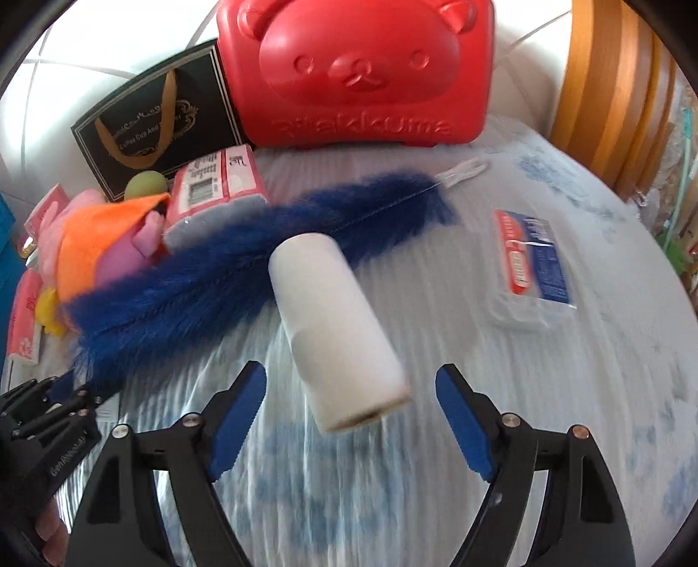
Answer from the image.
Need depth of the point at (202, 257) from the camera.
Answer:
15.0 cm from the camera.
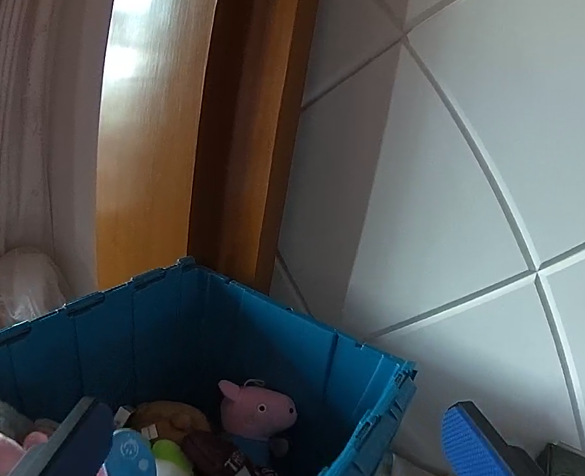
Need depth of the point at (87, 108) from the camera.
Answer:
106.6 cm from the camera.
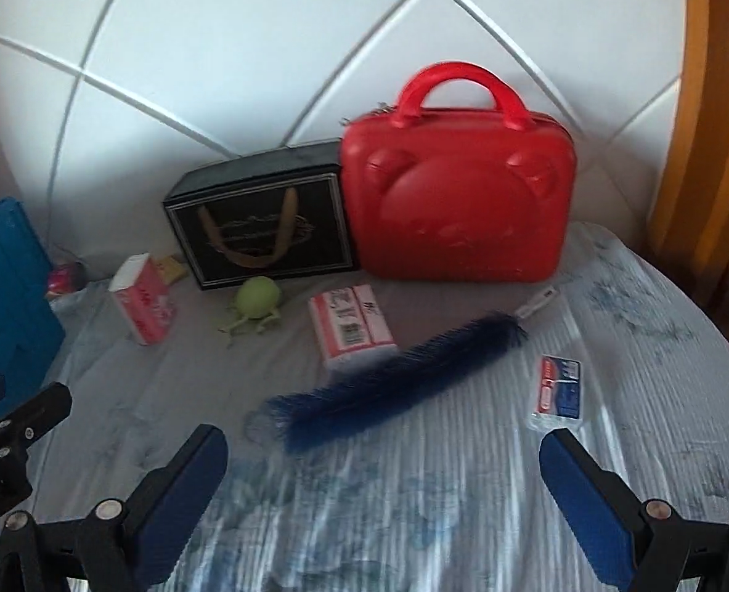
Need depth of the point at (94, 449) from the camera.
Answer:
39.4 cm from the camera.
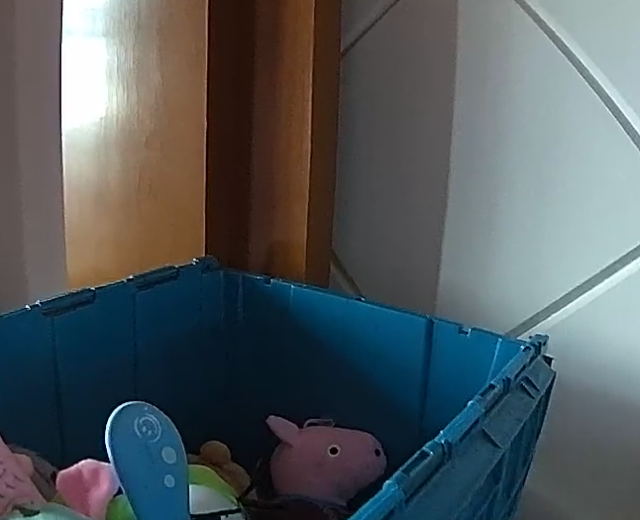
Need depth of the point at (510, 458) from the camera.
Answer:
39.5 cm from the camera.
